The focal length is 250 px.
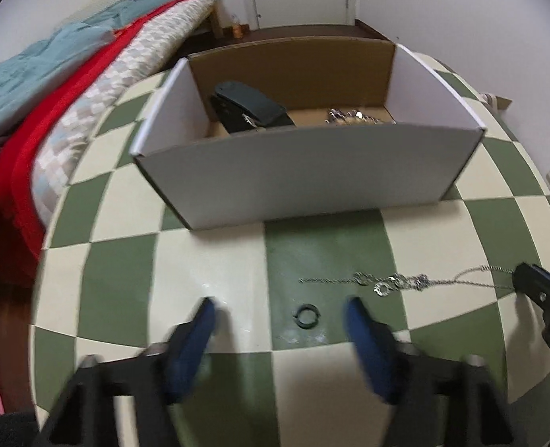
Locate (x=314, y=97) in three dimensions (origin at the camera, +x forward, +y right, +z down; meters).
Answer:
(0.199, 0.035, -0.115)

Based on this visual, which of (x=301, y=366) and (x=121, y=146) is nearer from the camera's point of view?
(x=301, y=366)

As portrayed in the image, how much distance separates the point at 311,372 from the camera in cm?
10.8

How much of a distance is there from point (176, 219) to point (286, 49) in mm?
157

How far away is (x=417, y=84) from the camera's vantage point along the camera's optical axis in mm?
140

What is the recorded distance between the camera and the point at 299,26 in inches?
64.22

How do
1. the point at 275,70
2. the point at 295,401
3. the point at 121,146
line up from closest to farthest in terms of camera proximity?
1. the point at 295,401
2. the point at 275,70
3. the point at 121,146

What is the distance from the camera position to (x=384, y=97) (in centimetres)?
19.6

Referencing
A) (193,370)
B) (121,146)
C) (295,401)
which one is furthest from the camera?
(121,146)

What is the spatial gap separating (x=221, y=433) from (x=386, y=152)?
17.0 centimetres

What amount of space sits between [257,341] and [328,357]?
0.04 m

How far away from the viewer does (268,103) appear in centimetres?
14.0

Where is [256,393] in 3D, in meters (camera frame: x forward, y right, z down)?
(0.105, -0.010, 0.089)

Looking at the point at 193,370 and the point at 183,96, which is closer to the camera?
the point at 193,370

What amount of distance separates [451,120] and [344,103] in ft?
0.36

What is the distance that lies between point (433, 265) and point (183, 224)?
6.63 inches

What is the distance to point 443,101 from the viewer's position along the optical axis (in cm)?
11.6

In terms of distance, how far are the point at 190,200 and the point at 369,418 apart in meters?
0.15

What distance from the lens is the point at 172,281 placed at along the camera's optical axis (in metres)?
0.14

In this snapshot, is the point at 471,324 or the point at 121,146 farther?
the point at 121,146

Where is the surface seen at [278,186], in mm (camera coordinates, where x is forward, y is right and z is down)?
(126, 2, -19)

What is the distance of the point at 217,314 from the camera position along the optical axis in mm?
128

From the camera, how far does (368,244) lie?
140 millimetres
